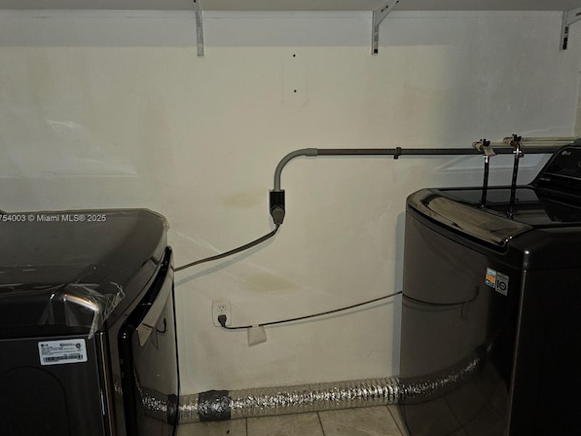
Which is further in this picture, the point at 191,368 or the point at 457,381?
the point at 191,368

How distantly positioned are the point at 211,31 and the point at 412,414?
4.92ft

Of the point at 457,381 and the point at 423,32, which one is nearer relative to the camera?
the point at 457,381

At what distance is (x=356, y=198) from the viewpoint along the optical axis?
1655 mm

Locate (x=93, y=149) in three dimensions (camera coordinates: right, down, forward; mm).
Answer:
(-678, -237, 1506)

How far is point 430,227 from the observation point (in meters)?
1.29

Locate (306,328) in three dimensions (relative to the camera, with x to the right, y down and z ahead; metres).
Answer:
(0.06, 0.44, 1.75)

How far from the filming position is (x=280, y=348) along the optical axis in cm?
176

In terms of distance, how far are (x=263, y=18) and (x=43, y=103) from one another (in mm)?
786

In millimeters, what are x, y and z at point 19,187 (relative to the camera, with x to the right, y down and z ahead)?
(-930, -106, 1503)

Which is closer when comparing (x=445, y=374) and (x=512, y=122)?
(x=445, y=374)

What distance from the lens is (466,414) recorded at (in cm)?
115

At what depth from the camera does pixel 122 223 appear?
1.15 m

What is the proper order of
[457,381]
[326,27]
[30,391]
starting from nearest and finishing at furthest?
[30,391], [457,381], [326,27]

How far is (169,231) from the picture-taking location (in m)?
1.60

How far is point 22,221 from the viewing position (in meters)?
1.18

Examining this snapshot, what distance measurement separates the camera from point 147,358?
92 cm

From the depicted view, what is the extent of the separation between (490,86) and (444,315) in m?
0.91

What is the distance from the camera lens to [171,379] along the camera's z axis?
1288mm

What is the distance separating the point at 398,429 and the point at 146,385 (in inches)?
44.3

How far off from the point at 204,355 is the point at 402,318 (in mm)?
782

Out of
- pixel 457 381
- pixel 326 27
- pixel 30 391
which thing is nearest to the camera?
pixel 30 391

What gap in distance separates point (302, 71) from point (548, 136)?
988 millimetres
